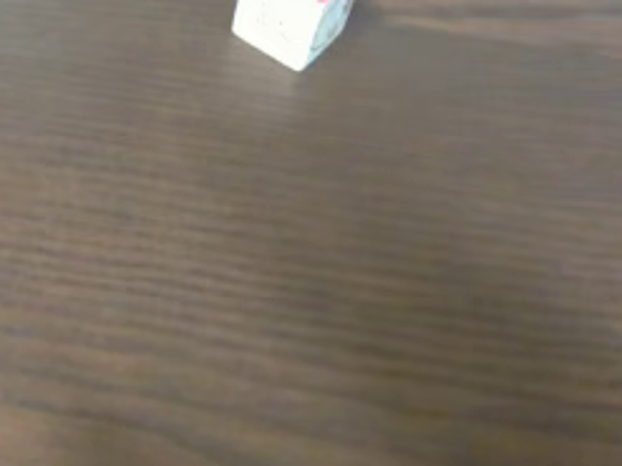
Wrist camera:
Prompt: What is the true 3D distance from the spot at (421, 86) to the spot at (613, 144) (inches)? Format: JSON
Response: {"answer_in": 2.5}

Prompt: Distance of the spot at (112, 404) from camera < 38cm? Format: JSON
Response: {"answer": true}

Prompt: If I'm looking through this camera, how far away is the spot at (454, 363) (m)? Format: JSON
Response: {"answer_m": 0.238}

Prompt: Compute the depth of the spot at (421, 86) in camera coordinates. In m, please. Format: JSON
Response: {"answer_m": 0.297}

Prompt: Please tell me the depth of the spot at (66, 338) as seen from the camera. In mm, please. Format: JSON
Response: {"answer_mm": 212}

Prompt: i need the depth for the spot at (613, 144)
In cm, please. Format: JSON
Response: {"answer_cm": 30.1}

